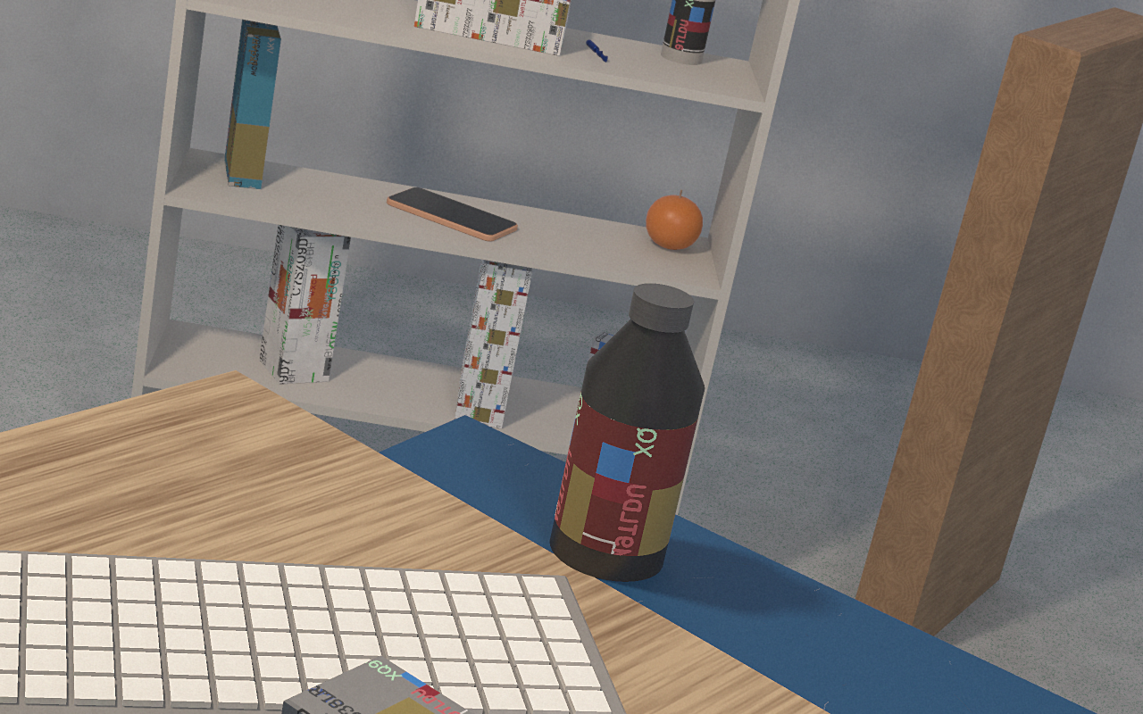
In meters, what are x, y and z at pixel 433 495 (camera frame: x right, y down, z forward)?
(-0.072, 0.073, 1.041)

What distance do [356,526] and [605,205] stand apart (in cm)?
253.3

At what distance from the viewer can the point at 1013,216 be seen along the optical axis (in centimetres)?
236.5

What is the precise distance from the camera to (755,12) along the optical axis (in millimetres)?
3365

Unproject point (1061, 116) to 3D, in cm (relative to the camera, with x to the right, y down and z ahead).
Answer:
(56.9, -28.0, 230.4)

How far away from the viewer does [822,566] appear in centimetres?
281.9

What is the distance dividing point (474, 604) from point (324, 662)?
9.2 centimetres

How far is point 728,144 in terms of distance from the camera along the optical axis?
345.7cm

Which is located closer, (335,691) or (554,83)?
(335,691)

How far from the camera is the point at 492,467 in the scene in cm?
108.5

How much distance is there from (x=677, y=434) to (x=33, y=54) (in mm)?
2648

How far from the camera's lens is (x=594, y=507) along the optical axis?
98.1 cm

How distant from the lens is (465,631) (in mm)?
891

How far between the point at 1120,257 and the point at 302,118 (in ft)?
4.831

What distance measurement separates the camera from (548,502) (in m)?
1.060

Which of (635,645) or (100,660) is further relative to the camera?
(635,645)

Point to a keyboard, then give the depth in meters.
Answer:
(283, 635), 0.860 meters

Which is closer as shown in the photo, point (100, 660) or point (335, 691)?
point (335, 691)
